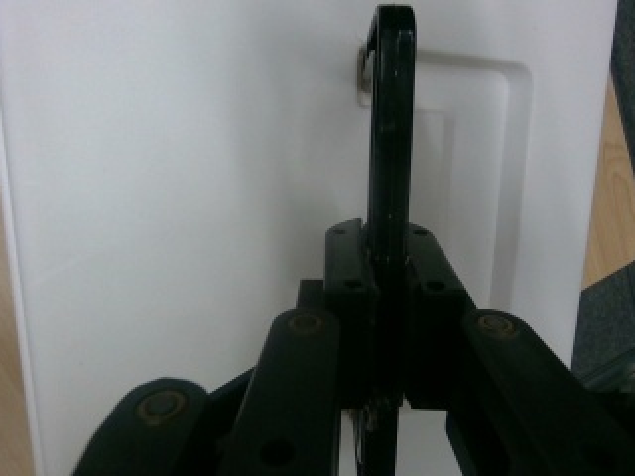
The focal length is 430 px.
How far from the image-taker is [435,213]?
0.640 ft

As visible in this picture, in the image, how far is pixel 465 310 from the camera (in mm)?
79

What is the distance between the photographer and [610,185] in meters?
0.382

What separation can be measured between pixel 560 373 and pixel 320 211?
5.14 inches

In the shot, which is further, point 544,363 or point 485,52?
point 485,52

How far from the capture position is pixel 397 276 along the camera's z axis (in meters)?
0.087

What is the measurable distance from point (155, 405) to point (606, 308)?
1.396m

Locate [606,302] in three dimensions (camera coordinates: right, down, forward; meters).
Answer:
(0.805, 0.180, 1.167)

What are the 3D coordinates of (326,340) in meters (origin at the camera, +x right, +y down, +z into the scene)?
(0.002, 0.017, 0.071)

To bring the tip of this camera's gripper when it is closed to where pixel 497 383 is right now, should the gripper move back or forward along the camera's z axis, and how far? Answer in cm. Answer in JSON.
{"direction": "back", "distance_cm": 5.2}

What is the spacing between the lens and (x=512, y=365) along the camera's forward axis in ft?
0.208

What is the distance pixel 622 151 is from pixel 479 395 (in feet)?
1.364

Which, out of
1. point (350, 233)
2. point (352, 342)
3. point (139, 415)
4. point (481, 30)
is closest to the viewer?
point (139, 415)

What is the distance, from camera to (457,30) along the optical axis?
17.8 cm

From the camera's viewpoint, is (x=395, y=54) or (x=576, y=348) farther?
(x=576, y=348)

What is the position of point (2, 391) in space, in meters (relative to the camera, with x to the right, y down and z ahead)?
(-0.207, 0.101, 0.289)

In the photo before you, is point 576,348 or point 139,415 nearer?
point 139,415

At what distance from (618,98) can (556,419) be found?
1327 millimetres

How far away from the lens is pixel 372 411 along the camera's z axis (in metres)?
0.086

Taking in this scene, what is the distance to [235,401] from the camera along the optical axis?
0.070 meters

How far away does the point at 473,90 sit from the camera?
0.186 metres

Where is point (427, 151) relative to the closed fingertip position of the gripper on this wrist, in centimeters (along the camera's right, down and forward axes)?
(3.6, -4.4, 7.7)

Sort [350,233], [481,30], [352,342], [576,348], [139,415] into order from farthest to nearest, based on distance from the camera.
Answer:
[576,348] > [481,30] > [350,233] > [352,342] > [139,415]

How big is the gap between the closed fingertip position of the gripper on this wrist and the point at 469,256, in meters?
0.108

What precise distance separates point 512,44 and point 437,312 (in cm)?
15.7

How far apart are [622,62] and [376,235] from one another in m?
1.325

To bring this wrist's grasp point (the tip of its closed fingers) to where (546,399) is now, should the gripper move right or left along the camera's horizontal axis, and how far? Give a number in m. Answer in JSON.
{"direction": "right", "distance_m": 0.018}
